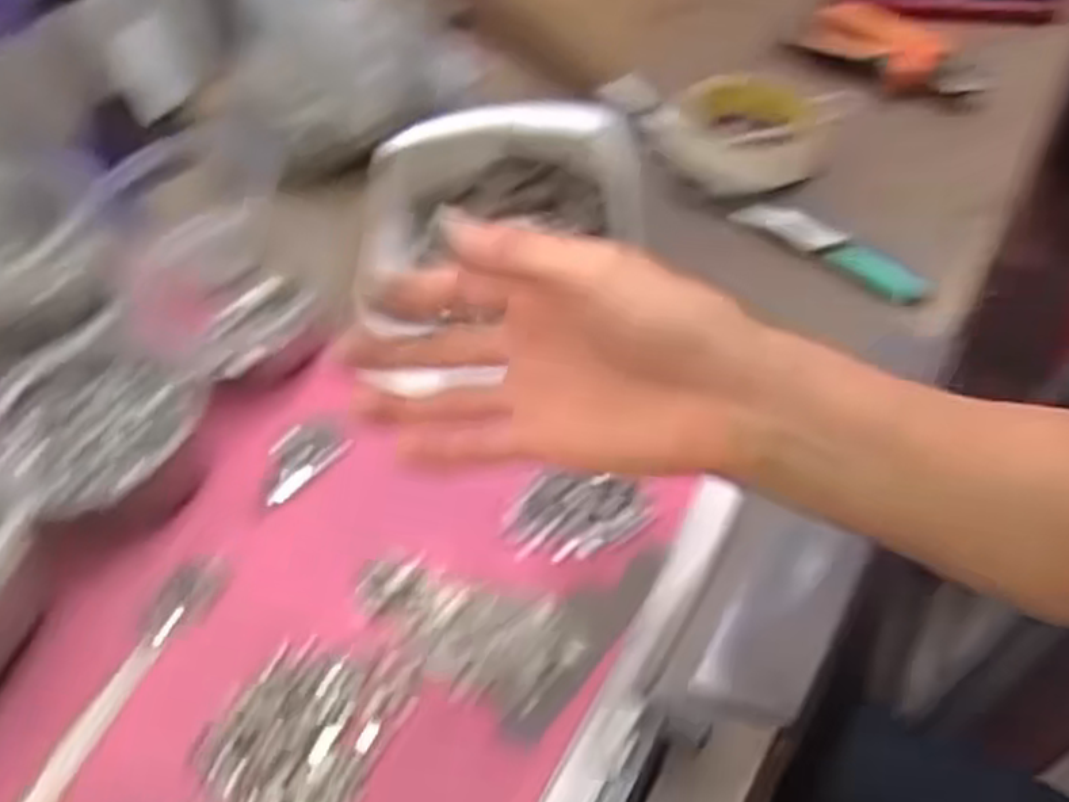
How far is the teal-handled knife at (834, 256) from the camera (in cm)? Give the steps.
Opposite edges: (746, 205), (928, 299)
Physical size parallel to the image plane ≈ 12.4 cm
Apparent size = √((928 - 746)² + (299 - 205)²) = 205 px
Focal length ≈ 1060 px
Distance = focal length × physical size / apparent size = 1060 × 12.4 / 205 = 64.1 cm
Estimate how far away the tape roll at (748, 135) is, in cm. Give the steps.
Opposite edges: (650, 135), (825, 135)
Physical size parallel to the image plane ≈ 11.7 cm
Apparent size = 825 - 650 = 175 px
Distance = focal length × physical size / apparent size = 1060 × 11.7 / 175 = 70.9 cm
